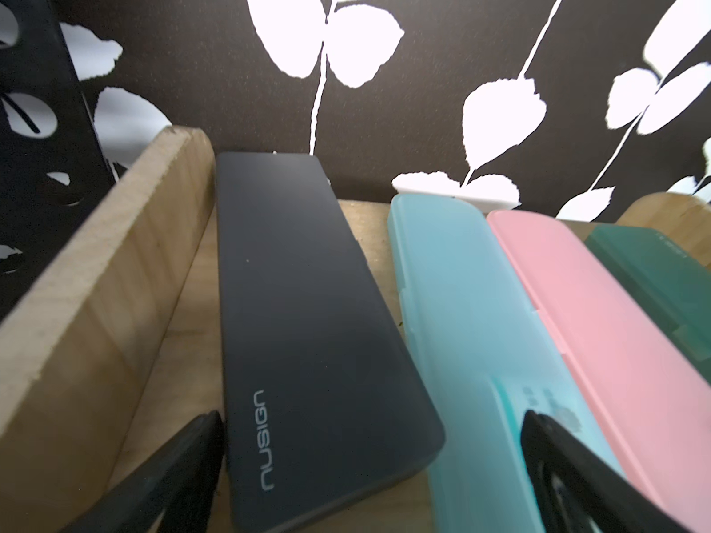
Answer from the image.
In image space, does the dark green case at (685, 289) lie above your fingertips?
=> yes
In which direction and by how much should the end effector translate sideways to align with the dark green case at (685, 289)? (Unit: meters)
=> 0.203 to the right
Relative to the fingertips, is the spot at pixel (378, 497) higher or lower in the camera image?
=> lower
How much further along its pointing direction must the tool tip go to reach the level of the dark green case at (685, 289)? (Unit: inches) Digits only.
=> 4.1
